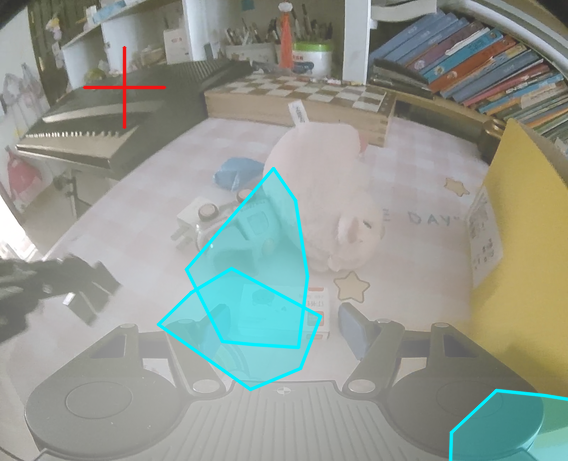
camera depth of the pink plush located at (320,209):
0.164 meters
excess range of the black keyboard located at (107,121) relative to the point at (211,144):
0.092 meters
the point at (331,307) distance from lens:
0.172 meters
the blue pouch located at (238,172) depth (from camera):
0.237 meters
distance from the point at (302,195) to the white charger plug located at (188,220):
0.089 meters
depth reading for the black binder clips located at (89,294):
0.137 meters
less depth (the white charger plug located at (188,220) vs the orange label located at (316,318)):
the orange label
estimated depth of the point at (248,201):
0.181 meters
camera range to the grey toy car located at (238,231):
0.172 meters
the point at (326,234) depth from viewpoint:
0.161 meters
